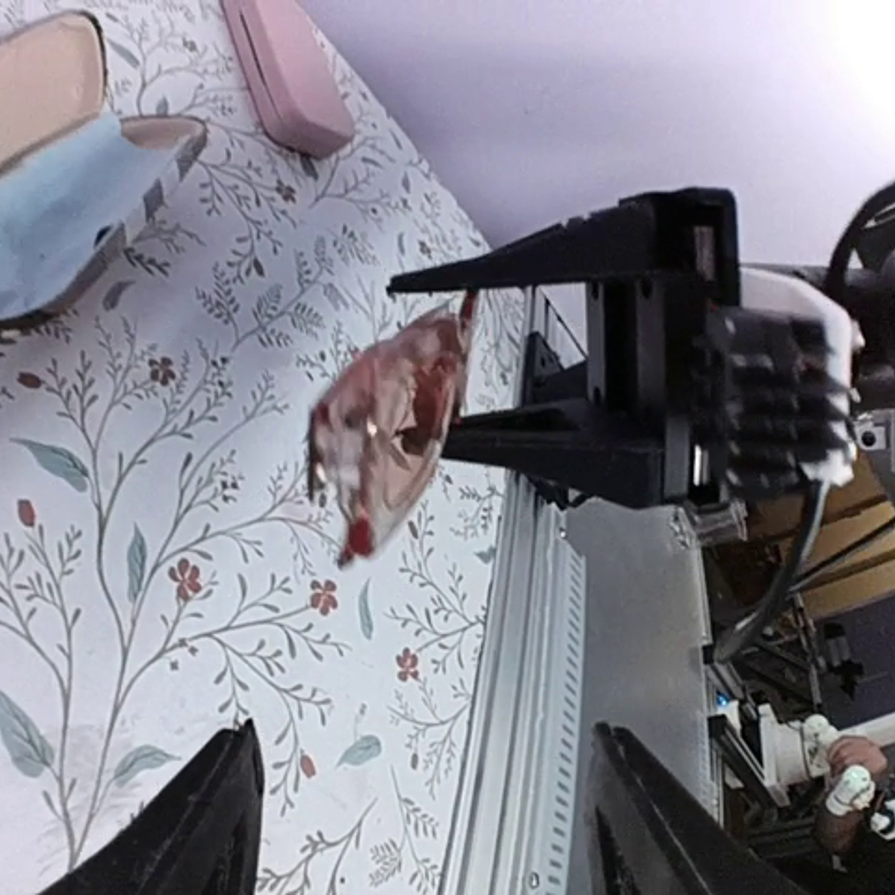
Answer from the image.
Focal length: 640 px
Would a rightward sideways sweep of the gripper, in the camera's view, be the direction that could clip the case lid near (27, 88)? no
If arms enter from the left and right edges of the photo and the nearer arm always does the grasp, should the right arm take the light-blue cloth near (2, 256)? no
